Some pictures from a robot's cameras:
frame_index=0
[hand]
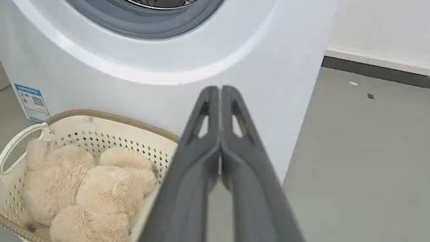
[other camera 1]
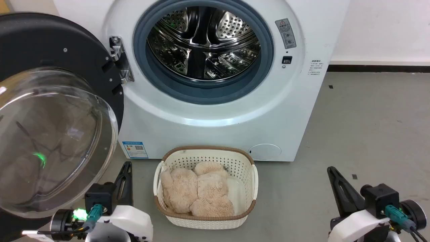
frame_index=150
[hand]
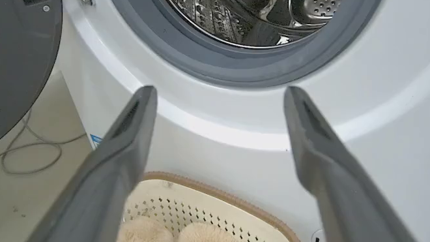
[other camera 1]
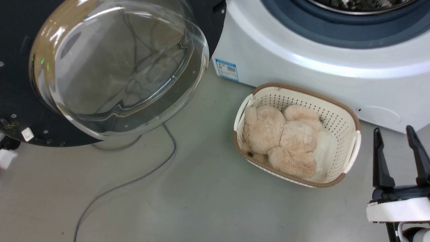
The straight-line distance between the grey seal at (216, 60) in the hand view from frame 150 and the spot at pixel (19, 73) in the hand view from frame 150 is 26.2 cm.
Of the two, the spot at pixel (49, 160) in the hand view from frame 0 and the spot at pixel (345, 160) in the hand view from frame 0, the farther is the spot at pixel (345, 160) in the hand view from frame 0.
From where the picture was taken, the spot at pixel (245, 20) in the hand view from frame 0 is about 44.0 cm away.
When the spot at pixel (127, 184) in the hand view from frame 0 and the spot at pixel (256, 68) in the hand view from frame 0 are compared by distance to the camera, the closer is the spot at pixel (256, 68) in the hand view from frame 0.
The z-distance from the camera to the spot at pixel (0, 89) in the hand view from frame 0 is 88.4 cm.
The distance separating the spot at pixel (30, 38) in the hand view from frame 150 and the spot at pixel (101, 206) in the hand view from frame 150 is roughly 41.0 cm.
